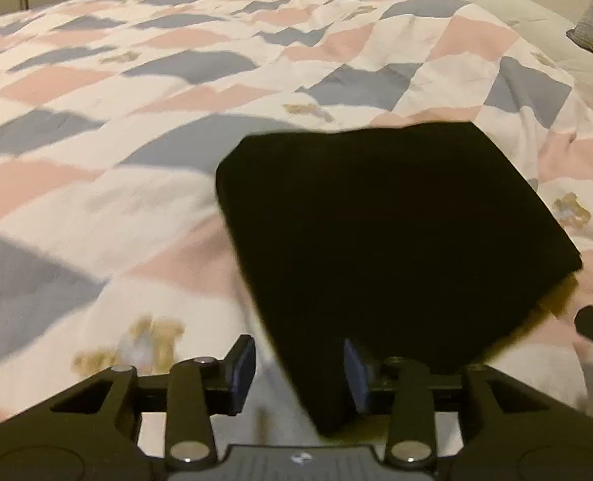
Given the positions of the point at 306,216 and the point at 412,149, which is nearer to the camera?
the point at 306,216

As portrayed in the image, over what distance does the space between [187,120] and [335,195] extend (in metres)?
0.222

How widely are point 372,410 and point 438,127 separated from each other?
0.317m

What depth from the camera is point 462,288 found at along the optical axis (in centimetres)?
23.6

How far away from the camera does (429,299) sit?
0.751 ft

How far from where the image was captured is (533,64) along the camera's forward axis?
0.476 meters

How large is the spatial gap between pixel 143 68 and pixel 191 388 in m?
0.566

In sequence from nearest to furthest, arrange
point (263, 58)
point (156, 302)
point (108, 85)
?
point (156, 302) < point (108, 85) < point (263, 58)

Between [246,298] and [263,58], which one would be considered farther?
[263,58]

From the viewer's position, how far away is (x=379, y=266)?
239 millimetres

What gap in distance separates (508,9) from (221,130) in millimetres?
1027

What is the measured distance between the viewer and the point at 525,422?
2.34 inches

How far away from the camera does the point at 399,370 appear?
0.317 ft

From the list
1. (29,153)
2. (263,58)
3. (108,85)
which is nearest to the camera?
(29,153)

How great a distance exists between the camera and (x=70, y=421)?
0.060 meters

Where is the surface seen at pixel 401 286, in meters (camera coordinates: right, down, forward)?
(0.067, 0.029, 0.232)

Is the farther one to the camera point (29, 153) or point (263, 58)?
point (263, 58)

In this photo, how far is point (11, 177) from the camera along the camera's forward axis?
0.297m

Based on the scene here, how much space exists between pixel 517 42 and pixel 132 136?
24.28 inches

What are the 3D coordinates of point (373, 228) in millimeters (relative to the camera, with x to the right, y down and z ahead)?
(53, -8, 256)

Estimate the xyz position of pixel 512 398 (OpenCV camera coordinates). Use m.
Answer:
(0.053, 0.038, 0.075)

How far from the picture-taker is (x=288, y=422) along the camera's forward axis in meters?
0.190

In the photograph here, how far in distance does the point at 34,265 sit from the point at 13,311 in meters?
0.042
